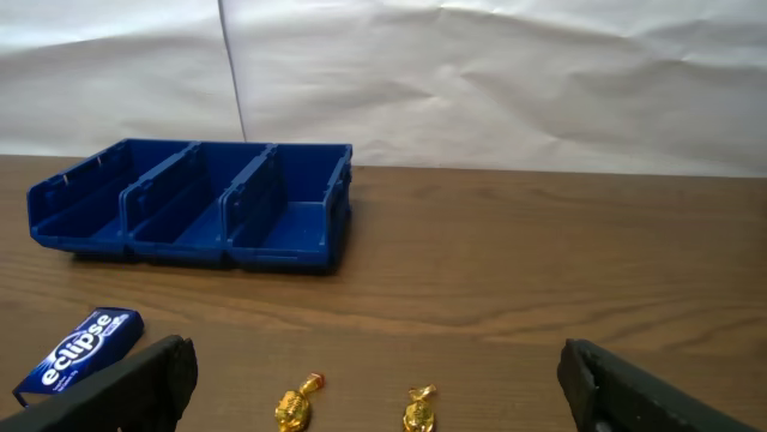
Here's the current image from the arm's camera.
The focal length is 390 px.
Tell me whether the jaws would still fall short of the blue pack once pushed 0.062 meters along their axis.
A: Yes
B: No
A
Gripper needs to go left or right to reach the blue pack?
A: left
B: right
A
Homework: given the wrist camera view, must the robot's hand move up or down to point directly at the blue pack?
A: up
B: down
B
